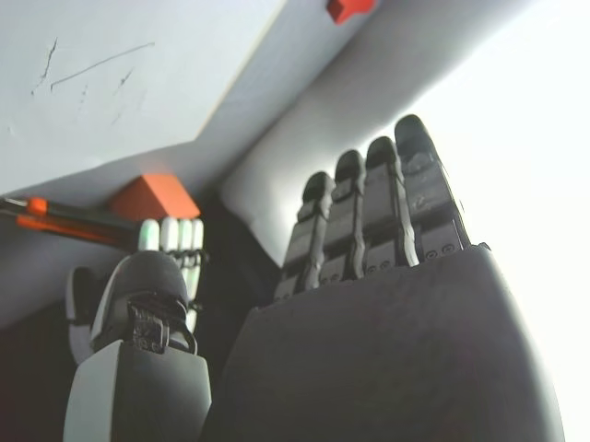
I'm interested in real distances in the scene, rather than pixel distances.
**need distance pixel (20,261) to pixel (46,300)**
0.262 m

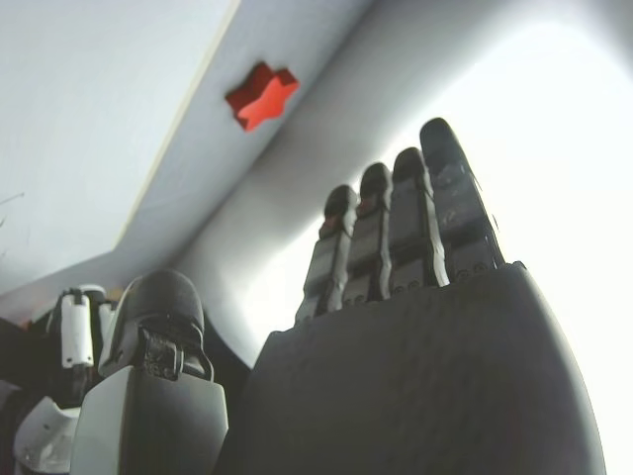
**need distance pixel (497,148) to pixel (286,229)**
0.263 m

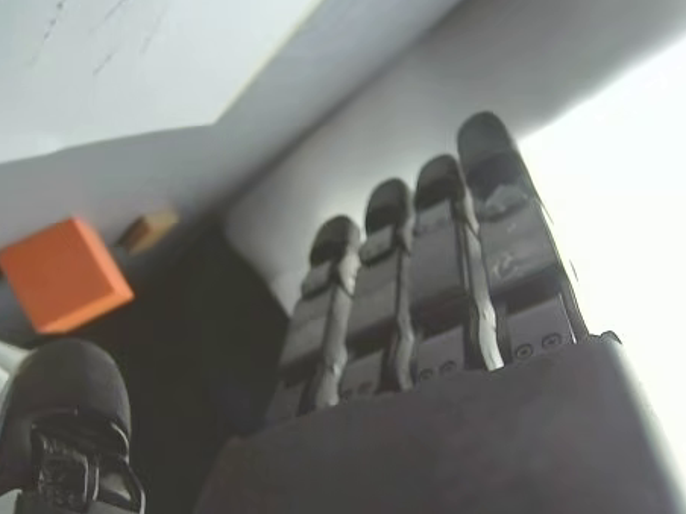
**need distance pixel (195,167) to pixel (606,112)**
0.290 m

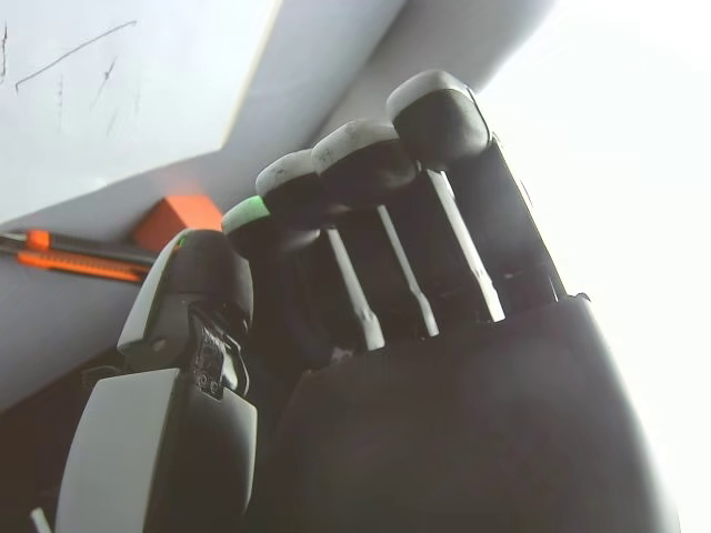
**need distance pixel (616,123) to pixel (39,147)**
0.409 m

